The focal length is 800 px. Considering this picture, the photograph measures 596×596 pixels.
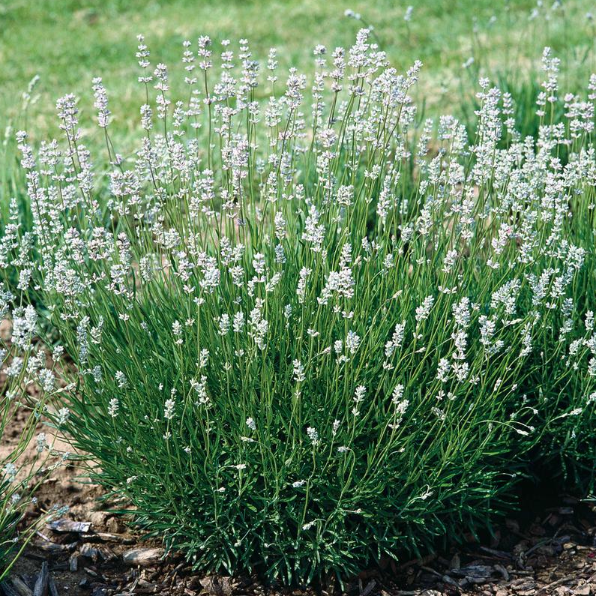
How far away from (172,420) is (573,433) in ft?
5.08

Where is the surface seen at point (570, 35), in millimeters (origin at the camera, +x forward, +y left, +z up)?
(8156, -2764, 2665)

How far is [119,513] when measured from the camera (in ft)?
11.1

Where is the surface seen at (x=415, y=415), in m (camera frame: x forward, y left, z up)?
(3.02, -0.44, -0.44)

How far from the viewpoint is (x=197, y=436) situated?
307 cm

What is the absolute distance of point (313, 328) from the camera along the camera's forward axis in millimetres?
2699

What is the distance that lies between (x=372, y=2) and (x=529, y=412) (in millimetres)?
8344

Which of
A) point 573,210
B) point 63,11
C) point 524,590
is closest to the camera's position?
point 524,590

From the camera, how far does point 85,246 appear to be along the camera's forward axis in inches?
112

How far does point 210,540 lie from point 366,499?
599 millimetres

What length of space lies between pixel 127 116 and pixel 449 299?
5084 millimetres

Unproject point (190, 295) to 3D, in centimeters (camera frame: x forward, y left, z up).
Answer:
(289, 39, 1)

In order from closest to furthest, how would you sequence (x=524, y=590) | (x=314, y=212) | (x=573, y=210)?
(x=314, y=212)
(x=524, y=590)
(x=573, y=210)

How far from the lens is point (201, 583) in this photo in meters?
3.06

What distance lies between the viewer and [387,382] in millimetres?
3004

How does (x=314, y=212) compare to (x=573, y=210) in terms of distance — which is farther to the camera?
(x=573, y=210)

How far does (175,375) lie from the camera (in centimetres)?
298

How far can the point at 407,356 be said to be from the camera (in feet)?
10.1

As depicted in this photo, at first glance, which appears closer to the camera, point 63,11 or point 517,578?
point 517,578

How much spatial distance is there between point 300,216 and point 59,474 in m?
1.59

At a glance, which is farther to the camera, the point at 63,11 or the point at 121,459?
the point at 63,11

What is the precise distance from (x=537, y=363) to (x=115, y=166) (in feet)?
6.19

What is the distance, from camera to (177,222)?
3.16 metres
